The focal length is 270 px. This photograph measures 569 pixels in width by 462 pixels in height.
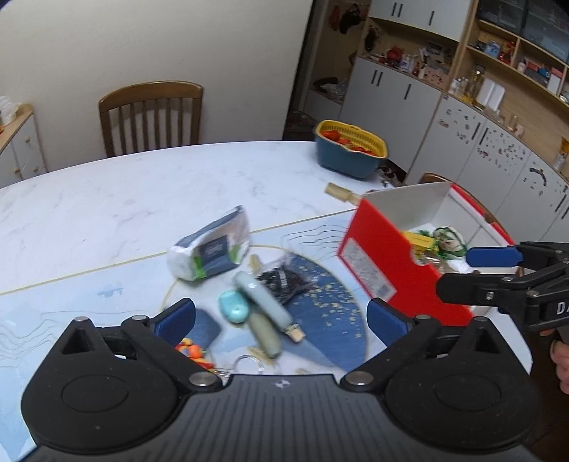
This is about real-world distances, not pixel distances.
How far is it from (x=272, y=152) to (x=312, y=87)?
9.180 ft

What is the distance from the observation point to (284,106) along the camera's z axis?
1354mm

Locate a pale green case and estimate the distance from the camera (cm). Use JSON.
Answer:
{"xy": [263, 302], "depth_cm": 26.9}

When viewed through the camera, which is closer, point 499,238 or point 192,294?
point 192,294

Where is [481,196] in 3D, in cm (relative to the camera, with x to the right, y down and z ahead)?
(147.9, -29.8, 154.6)

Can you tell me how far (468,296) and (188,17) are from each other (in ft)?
4.132

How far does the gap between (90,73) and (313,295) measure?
117.2cm

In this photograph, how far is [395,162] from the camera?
7.168 feet

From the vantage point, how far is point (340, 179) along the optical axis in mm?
575

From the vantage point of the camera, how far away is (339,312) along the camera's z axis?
0.326m

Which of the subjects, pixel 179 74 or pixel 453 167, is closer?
pixel 179 74

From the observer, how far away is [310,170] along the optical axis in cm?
57.4

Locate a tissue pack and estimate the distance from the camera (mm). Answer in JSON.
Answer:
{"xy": [210, 248], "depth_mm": 315}

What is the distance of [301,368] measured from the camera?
264mm

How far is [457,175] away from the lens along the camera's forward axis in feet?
5.533

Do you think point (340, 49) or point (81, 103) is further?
point (340, 49)

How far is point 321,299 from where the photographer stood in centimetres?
33.6

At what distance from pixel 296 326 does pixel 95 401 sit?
249 mm

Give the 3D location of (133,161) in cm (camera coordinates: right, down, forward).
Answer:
(-31.0, -15.7, 48.1)

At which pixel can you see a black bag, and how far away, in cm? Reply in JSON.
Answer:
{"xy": [284, 280], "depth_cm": 31.3}
